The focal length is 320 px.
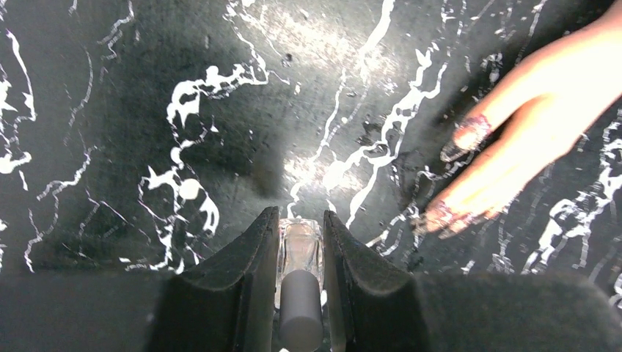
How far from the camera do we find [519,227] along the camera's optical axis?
0.276m

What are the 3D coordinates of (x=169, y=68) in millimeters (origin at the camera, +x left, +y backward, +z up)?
(77, -177, 62)

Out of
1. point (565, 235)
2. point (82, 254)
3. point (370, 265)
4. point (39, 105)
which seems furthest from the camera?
point (565, 235)

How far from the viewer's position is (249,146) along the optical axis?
20.2 cm

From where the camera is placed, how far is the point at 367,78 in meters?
0.202

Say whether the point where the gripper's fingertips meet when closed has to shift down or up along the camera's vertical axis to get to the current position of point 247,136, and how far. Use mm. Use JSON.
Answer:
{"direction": "up", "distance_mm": 44}

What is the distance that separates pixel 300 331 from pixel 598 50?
0.760 ft

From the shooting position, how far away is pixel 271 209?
0.143 meters

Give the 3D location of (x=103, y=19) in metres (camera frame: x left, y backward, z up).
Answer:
(0.105, -0.163, 0.083)

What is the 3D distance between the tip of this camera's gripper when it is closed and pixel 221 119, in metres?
0.085

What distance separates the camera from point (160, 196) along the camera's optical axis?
0.662 ft

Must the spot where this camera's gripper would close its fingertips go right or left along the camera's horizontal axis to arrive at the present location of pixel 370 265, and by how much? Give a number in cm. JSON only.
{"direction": "right", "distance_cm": 2.0}

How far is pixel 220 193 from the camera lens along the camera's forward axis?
0.686ft

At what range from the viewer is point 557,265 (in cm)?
30.4

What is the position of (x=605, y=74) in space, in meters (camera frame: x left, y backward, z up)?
(-0.181, -0.189, 0.063)

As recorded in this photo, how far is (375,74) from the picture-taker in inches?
7.97

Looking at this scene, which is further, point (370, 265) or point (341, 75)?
point (341, 75)

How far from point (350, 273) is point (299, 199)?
147 mm

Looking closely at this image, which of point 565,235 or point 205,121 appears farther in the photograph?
point 565,235

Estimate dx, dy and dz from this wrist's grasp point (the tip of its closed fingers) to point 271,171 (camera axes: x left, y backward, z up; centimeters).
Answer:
(2.0, -6.2, 2.3)

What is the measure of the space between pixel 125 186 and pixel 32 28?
3.63 inches

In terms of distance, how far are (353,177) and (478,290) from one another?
0.194 metres

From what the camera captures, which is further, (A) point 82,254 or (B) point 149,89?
(A) point 82,254

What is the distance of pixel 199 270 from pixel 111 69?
147mm

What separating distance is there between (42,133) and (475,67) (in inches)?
10.68

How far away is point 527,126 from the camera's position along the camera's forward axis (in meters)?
0.199

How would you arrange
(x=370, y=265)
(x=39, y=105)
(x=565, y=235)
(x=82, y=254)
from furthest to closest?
(x=565, y=235), (x=82, y=254), (x=39, y=105), (x=370, y=265)
